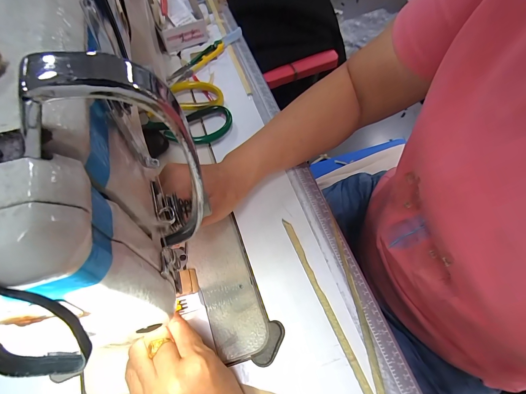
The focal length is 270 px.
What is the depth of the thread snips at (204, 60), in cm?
40.1
